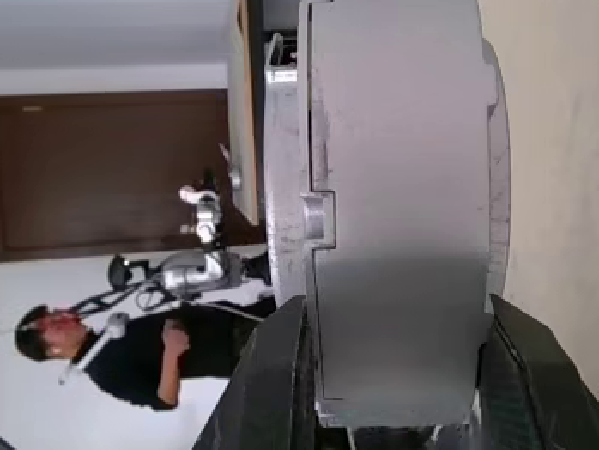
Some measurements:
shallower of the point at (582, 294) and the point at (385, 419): The point at (385, 419).
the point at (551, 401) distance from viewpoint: 7 cm.
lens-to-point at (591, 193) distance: 20 cm.
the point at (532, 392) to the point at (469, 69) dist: 4 cm.
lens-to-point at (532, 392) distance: 7 cm.
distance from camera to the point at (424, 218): 9 cm.
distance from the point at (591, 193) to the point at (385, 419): 14 cm.
